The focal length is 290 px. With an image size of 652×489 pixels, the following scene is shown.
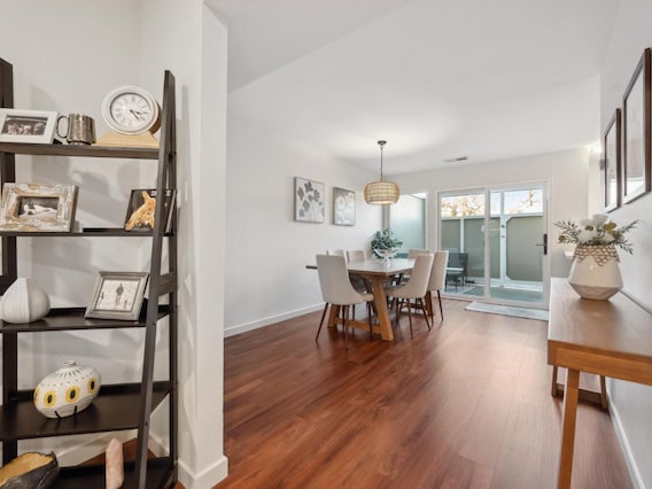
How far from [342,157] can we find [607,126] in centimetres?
370

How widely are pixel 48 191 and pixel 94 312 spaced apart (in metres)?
0.49

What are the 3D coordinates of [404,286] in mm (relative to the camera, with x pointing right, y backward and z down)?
(953, -3420, 502)

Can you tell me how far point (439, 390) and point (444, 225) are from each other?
4093mm

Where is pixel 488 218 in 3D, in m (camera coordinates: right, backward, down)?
(2.97, -5.10, -0.47)

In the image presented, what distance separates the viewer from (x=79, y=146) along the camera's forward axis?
114 centimetres

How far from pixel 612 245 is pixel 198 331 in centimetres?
186

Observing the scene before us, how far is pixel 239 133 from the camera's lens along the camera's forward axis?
349 cm

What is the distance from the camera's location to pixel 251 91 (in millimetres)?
2929

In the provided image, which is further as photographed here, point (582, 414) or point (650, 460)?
point (582, 414)

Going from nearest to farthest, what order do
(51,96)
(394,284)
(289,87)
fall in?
(51,96), (289,87), (394,284)

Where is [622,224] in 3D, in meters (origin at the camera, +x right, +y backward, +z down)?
(1.66, -1.53, -0.11)

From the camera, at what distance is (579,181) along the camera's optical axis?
4.28 m

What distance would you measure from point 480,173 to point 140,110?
5380 millimetres

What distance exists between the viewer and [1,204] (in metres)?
1.09

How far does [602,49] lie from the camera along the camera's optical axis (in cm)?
207

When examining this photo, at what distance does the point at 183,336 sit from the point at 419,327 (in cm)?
303

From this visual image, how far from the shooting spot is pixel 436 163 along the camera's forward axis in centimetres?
528

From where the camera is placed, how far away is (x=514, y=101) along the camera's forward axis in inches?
115

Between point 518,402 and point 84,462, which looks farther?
point 518,402

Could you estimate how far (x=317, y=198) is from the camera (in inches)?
182

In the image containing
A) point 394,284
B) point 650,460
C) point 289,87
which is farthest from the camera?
point 394,284

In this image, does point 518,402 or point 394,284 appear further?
point 394,284
